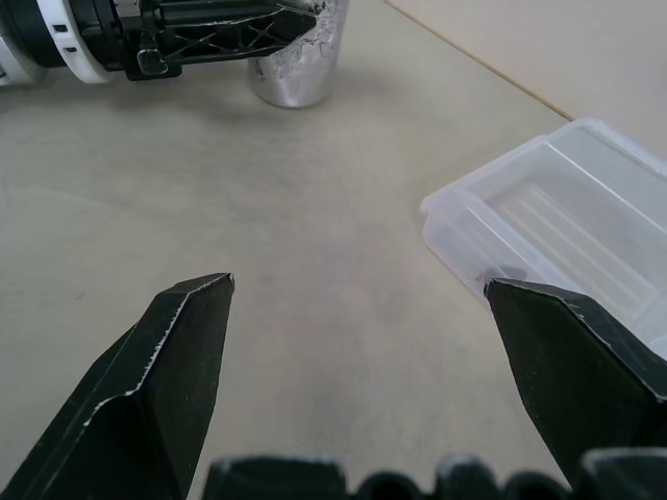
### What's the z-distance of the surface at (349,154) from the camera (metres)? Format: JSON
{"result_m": 0.23}

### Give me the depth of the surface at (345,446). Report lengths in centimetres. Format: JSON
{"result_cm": 14}

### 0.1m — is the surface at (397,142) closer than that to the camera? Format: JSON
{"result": false}

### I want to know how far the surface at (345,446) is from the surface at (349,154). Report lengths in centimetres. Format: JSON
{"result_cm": 15}

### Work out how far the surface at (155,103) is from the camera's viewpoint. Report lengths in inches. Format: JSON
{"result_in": 9}

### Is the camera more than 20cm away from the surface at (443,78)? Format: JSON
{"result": true}

